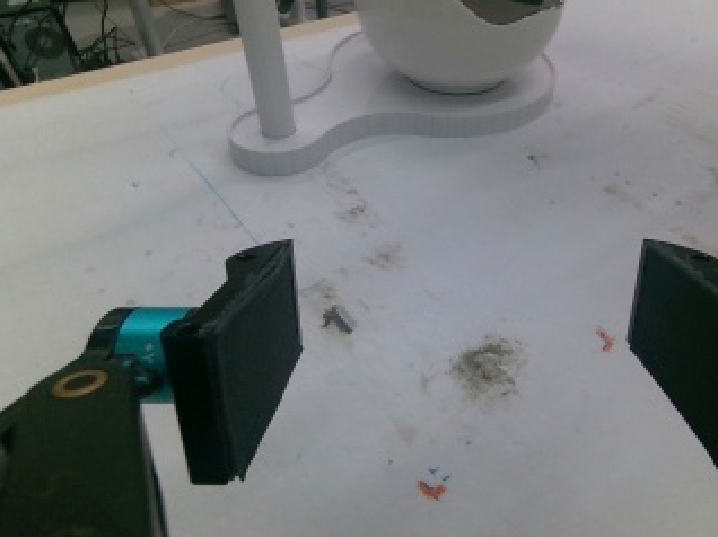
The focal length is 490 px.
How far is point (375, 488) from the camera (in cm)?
16.8
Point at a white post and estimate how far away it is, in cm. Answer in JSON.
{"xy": [274, 86], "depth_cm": 27.2}
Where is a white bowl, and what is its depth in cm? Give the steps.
Location: (457, 53)
Endpoints: (371, 43), (545, 43)
Span in the image = 545 − 371 = 174 px
Physical span ≈ 11.0 cm
Depth = focal length × physical span / span in the image = 490 × 11.0 / 174 = 31.0 cm
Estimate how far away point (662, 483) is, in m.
0.173
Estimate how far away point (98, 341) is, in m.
0.078
